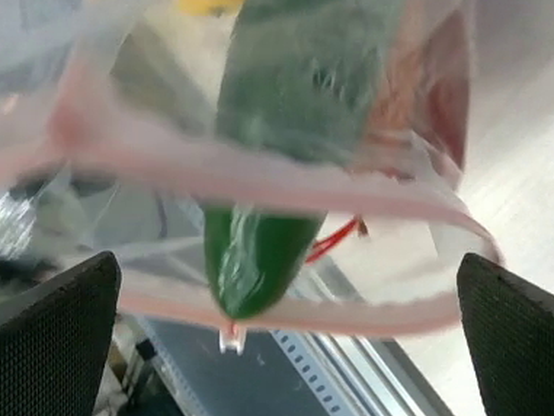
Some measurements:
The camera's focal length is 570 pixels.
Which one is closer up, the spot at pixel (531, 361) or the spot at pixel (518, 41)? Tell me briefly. The spot at pixel (531, 361) is closer to the camera.
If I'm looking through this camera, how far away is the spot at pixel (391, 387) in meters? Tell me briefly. Roughly 0.449 m from the viewpoint.
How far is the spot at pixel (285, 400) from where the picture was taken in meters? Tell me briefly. Depth: 0.614 m.
